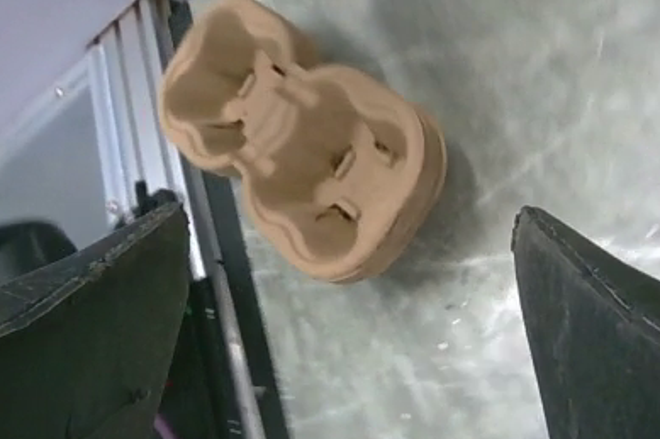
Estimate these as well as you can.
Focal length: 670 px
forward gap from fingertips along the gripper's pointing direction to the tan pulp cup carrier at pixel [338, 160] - 0.17 m
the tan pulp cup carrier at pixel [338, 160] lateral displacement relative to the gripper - Left by 0.02 m
